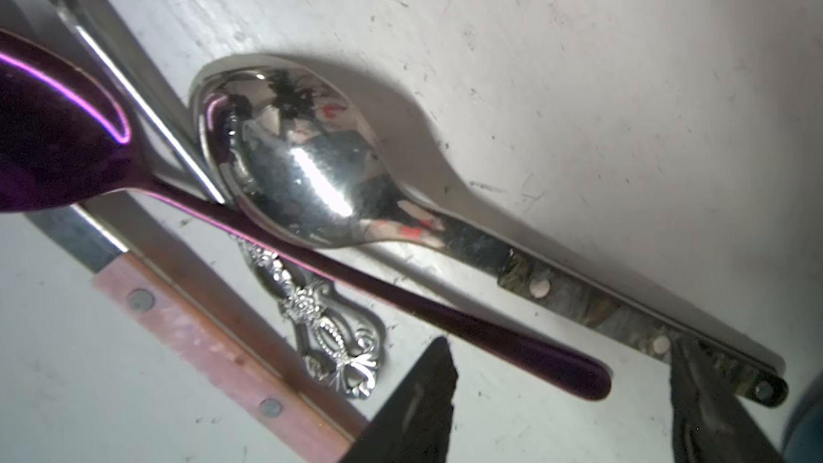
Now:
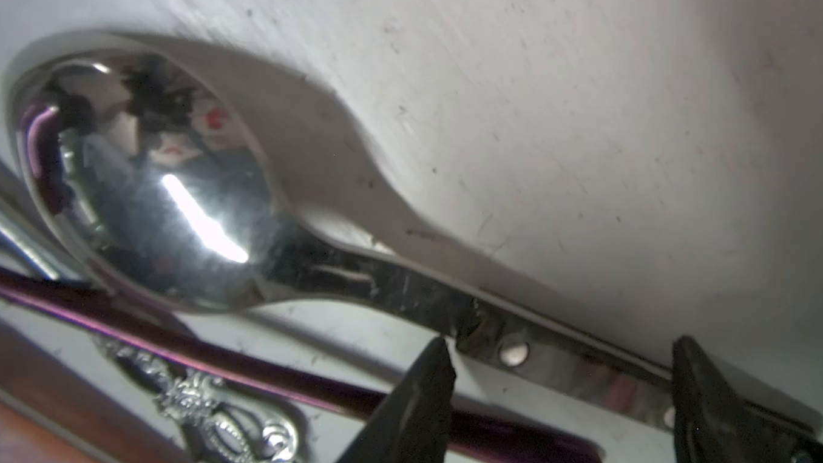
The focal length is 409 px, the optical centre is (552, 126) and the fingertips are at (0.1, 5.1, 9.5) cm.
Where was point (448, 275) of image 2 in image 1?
[493, 228]
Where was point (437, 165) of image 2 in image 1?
[495, 133]
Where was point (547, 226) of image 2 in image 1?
[574, 183]
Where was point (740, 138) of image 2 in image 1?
[721, 121]
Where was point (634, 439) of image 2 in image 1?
[635, 364]
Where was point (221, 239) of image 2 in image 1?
[332, 195]
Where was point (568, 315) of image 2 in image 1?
[585, 257]
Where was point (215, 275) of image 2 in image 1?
[326, 220]
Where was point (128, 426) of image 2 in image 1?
[256, 325]
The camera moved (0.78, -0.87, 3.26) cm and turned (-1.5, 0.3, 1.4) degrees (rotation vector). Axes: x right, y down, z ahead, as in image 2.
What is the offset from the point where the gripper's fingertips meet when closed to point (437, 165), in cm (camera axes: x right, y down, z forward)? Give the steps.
Same point in image 1: (495, 133)
Lens distortion: small
Without the rotation = (495, 133) rotated by (1.5, -0.3, -1.4) degrees = (493, 124)
Shift in x = 493 - 437 = 56 px
Pixels from centre = 493 - 552 = -59 px
Depth = (focal length * move right - pixels from centre * move ahead) / shift = (409 * 0.78 - (-59) * 3.26) / 56 = (319.02 - (-192.34)) / 56 = 511.36 / 56 = 9.1 cm
Right of the camera = (x - centre x) * depth / focal length = (437 - 552) * 9.1 / 409 = -2.6 cm
Down from the camera = (y - centre y) * depth / focal length = (165 - 126) * 9.1 / 409 = 0.9 cm
Offset = (right, down, depth) - fingertips = (-2.6, 0.9, 9.1) - (0.1, 5.1, 9.5) = (-2.7, -4.2, -0.4) cm
Between the fingers? no
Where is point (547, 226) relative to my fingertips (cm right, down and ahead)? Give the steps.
Same point in image 1: (574, 183)
Lens distortion: small
Without the rotation = (574, 183) rotated by (1.5, -0.3, -1.4) degrees = (573, 172)
Shift in y = 172 - 226 = -54 px
Pixels from centre = 172 - 126 = 46 px
Depth = (focal length * move down - pixels from centre * move ahead) / shift = (409 * (-0.87) - 46 * 3.26) / (-54) = (-355.83 - 149.96) / (-54) = -505.79 / (-54) = 9.4 cm
Right of the camera: about -0.1 cm
Down from the camera: about 2.1 cm
Offset = (right, down, depth) - fingertips = (-0.1, 2.1, 9.4) - (0.1, 5.1, 9.5) = (-0.2, -3.0, -0.1) cm
Between the fingers? no
